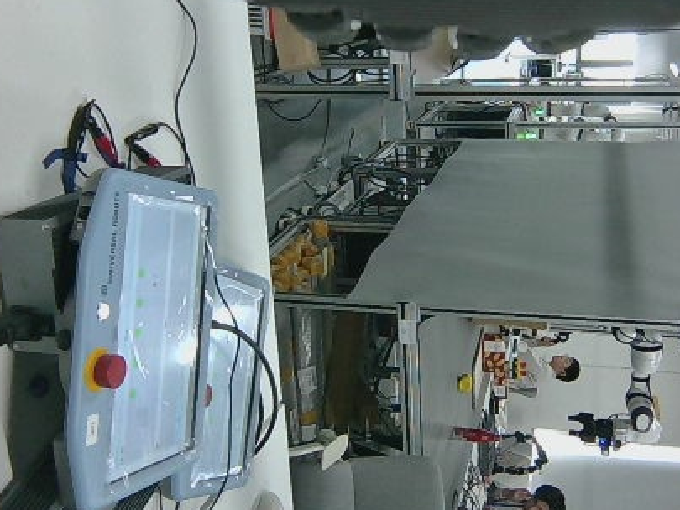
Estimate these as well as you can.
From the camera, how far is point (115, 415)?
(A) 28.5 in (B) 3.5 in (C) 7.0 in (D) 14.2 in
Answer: (A)
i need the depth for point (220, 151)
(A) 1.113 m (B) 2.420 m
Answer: (A)
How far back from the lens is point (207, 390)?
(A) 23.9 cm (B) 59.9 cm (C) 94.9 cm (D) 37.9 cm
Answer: (C)
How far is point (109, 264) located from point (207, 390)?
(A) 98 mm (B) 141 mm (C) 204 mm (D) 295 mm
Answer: (D)
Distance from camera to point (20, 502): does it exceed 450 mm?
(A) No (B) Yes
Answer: (B)
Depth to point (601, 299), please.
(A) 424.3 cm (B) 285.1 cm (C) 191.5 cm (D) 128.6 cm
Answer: (C)
